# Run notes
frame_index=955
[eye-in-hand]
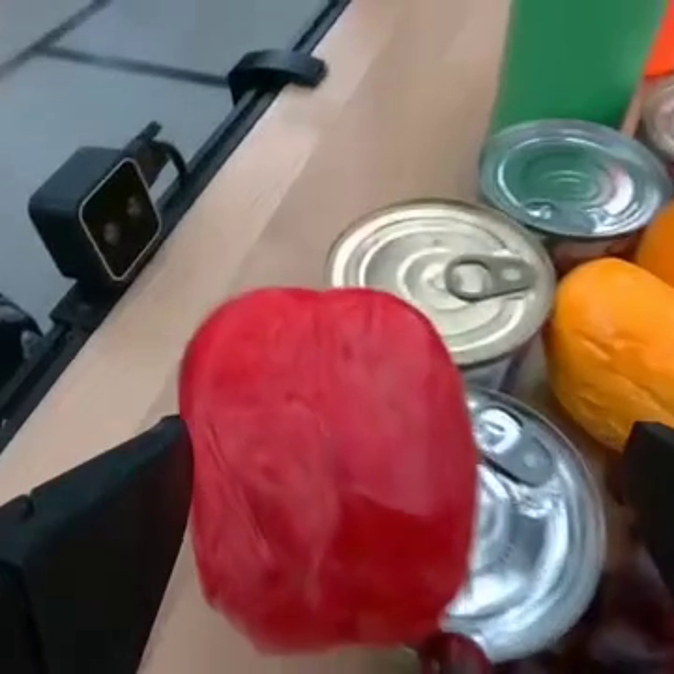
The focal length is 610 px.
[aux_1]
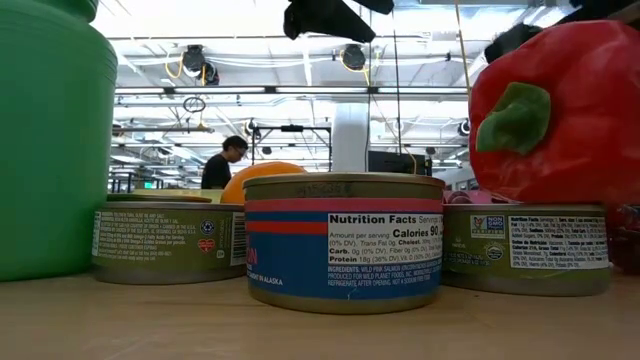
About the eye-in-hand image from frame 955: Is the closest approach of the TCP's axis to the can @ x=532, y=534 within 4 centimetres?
no
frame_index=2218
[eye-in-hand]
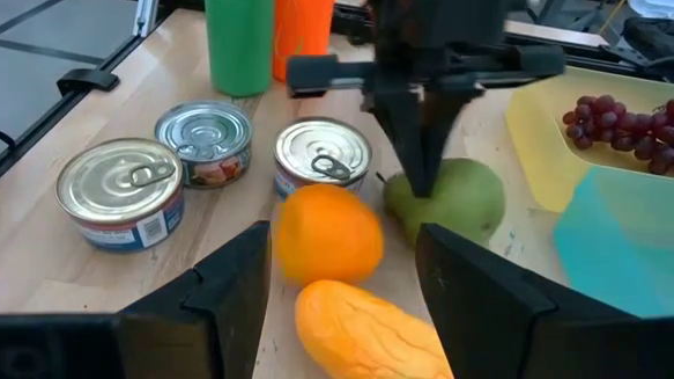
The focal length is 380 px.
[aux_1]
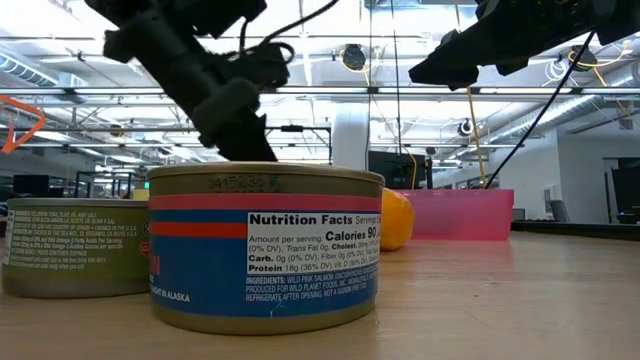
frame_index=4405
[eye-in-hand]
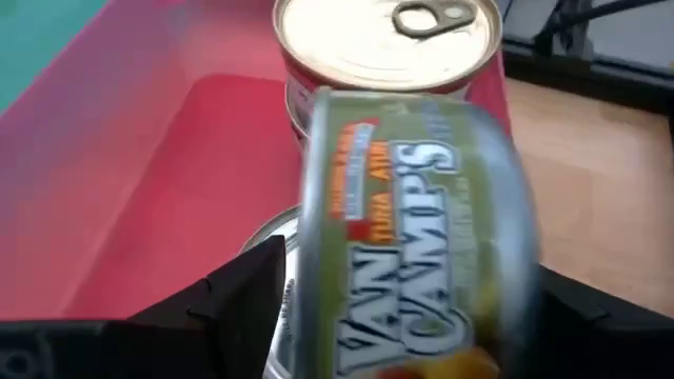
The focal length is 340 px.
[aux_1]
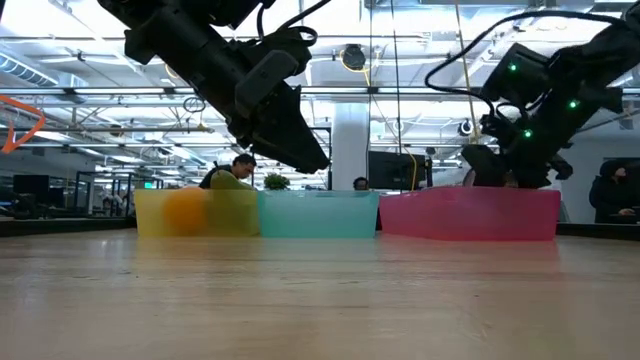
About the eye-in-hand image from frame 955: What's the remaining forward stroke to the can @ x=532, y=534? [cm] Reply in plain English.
Something like 4.9 centimetres.
